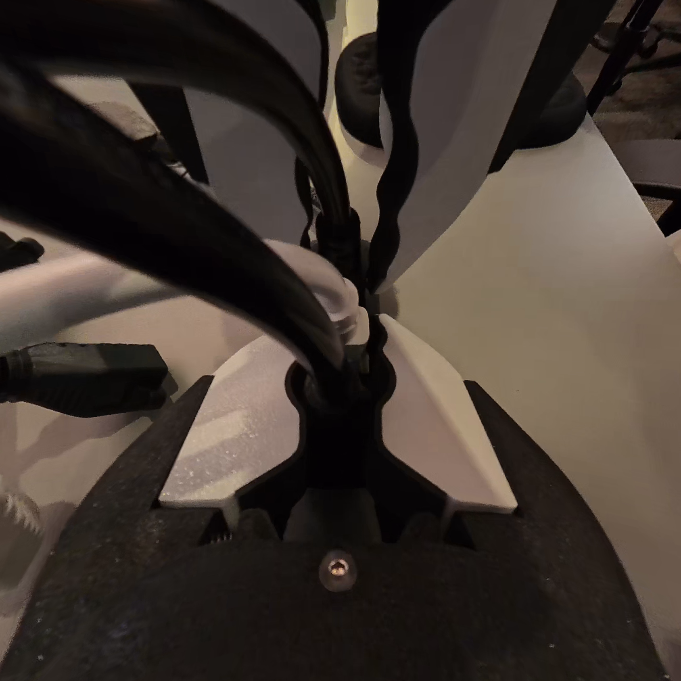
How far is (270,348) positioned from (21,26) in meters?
0.082

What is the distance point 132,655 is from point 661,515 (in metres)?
0.196

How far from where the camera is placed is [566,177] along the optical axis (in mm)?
226

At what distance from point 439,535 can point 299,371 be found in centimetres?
5.9

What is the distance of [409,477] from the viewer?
0.219 feet

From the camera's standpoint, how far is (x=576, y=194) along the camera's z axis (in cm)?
22.0

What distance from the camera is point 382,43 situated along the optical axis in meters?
0.073

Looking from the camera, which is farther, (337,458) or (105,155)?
(337,458)

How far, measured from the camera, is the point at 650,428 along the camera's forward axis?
0.508 ft

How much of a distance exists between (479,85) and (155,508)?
108 millimetres

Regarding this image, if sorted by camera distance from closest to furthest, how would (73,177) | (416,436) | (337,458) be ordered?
(73,177)
(416,436)
(337,458)

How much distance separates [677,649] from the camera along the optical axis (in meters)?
0.121

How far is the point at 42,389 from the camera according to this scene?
11.6 cm

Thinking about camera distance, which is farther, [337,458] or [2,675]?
[337,458]

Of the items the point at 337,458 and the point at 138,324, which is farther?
the point at 138,324

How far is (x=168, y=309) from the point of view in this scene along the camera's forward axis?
17.8 centimetres

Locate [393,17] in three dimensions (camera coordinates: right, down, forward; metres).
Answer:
(0.011, -0.065, 0.066)

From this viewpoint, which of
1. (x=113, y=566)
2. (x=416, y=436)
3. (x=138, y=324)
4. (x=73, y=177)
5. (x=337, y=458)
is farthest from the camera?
(x=138, y=324)

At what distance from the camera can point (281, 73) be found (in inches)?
1.98

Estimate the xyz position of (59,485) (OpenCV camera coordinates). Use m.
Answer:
(-0.121, 0.063, 0.141)

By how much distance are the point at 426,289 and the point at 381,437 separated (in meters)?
0.129

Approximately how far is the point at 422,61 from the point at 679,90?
2.277 m

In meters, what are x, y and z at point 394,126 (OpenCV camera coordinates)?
(0.014, -0.056, 0.085)
